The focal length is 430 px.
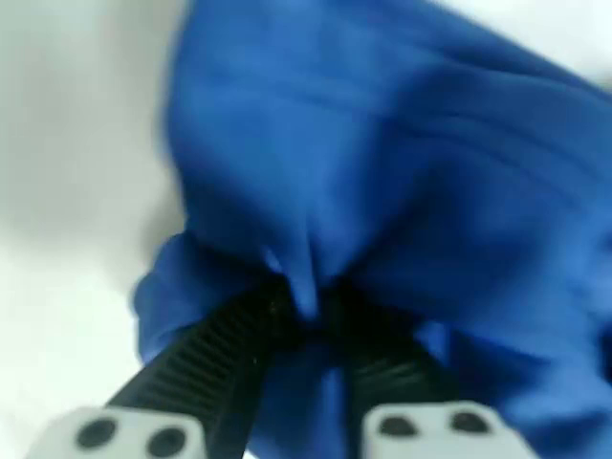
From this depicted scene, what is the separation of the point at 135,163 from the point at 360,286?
0.07m

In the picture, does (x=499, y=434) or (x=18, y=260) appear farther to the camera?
(x=18, y=260)

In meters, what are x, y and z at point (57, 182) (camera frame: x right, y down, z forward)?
(-0.069, -0.013, 0.116)

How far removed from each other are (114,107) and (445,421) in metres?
0.10

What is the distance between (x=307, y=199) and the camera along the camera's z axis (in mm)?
110

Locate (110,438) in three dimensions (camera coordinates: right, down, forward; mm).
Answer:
(-34, 35, 72)

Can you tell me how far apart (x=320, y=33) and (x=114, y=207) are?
0.236 feet

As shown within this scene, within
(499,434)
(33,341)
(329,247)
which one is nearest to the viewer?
(499,434)

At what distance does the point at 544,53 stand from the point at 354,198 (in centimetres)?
5.3

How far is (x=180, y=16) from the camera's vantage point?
95 millimetres

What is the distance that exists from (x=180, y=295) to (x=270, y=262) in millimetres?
27

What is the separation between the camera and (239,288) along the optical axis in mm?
121

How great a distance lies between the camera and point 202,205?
11.3 centimetres

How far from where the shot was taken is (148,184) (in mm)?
115

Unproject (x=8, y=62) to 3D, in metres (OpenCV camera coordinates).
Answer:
(-0.073, -0.040, 0.101)

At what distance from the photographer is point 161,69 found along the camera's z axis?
101 millimetres

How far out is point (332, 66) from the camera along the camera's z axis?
0.10 meters

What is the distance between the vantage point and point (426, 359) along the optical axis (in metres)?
0.09

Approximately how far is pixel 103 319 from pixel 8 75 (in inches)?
2.95

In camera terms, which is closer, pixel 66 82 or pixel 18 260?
pixel 66 82

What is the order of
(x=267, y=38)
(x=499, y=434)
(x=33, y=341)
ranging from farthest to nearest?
(x=33, y=341) → (x=267, y=38) → (x=499, y=434)

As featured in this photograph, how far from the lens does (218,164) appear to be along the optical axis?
106mm

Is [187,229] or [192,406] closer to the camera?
[192,406]
